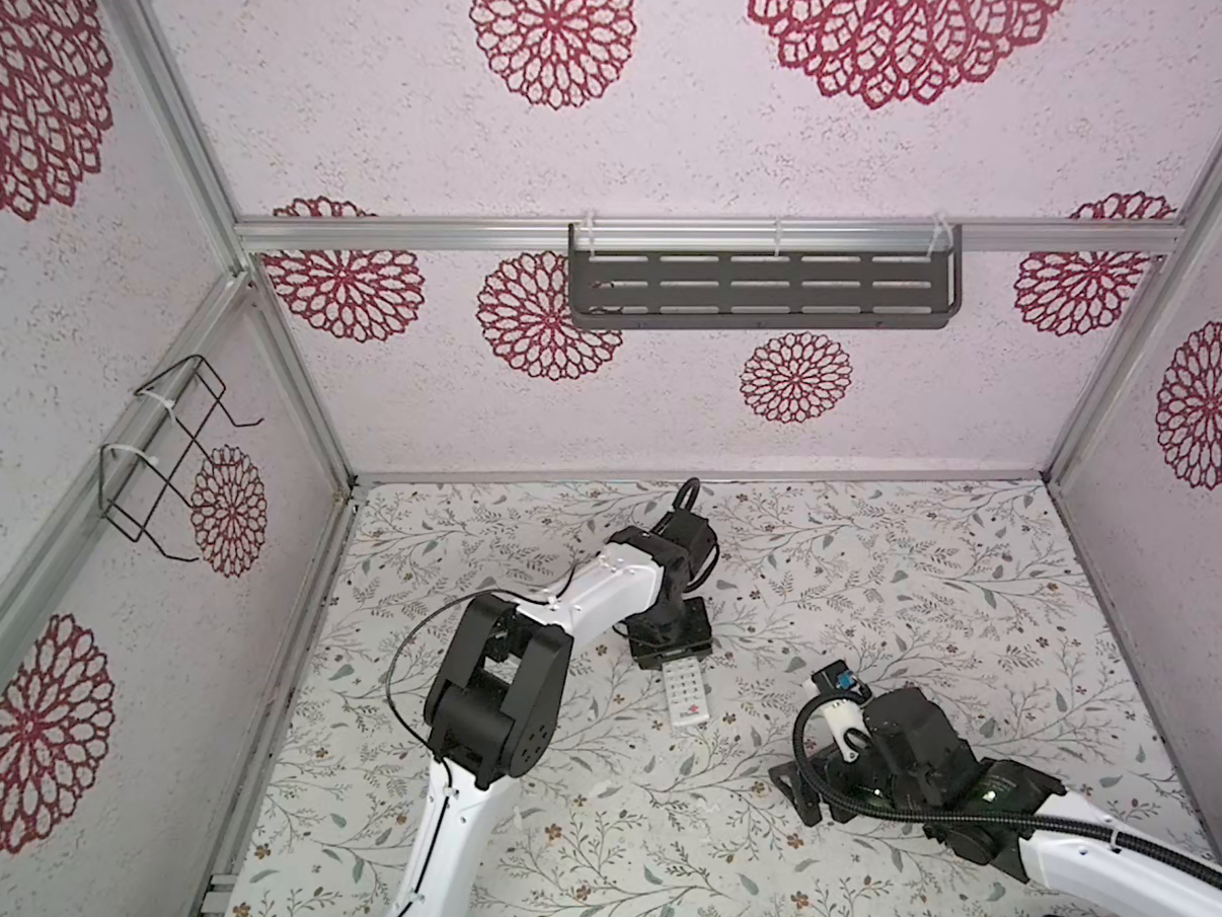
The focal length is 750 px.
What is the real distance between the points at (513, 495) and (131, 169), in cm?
61.3
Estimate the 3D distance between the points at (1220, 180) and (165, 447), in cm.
123.6
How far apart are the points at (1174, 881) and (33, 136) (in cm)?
107.6
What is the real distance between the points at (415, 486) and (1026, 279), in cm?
95.8
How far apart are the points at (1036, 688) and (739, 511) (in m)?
0.489
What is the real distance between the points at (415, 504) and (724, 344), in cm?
54.6
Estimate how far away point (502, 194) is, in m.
0.930
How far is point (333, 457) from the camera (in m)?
1.215
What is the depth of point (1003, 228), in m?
0.948
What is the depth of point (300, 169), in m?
0.900
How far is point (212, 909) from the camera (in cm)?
83.5
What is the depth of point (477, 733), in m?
0.593
